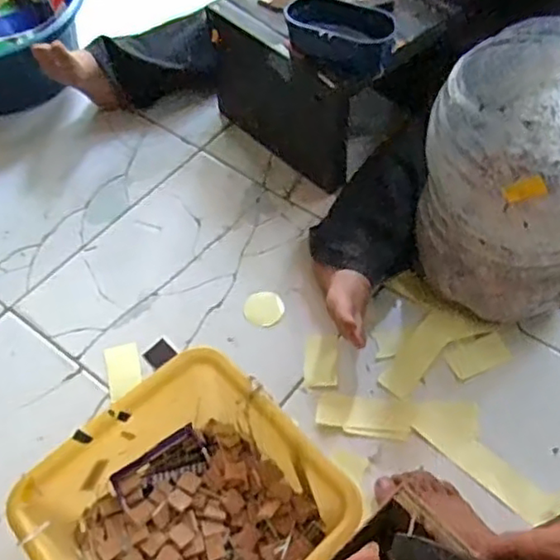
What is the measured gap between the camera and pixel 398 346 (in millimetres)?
854

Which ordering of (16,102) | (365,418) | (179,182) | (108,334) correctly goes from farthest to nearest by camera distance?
(16,102), (179,182), (108,334), (365,418)

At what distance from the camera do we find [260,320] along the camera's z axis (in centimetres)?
89.8

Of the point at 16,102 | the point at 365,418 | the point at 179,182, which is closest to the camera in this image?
the point at 365,418

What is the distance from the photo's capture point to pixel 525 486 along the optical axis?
0.75 metres

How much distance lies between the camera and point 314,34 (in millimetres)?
850

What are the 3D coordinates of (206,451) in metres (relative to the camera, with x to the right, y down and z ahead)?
(-0.084, 0.196, 0.748)

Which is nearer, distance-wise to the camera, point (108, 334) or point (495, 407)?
point (495, 407)

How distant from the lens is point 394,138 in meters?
0.98

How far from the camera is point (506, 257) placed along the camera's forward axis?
2.395 ft

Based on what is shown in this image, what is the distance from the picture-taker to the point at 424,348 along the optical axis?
2.797ft

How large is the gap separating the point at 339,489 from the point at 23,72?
0.89m

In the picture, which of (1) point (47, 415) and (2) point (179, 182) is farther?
(2) point (179, 182)

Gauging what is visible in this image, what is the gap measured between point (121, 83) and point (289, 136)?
299 mm

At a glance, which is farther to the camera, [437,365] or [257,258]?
[257,258]

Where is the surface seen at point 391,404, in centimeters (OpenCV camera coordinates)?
(14.2, 15.7, 81.8)

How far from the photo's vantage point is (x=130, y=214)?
1015 mm

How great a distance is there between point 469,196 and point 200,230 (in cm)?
44.4

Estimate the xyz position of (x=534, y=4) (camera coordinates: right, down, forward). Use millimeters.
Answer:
(413, -446, 1041)

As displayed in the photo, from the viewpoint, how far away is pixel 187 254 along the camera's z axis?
3.182ft

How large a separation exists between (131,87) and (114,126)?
2.76 inches

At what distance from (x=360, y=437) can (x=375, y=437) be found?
0.02 meters

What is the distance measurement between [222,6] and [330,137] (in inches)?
9.79
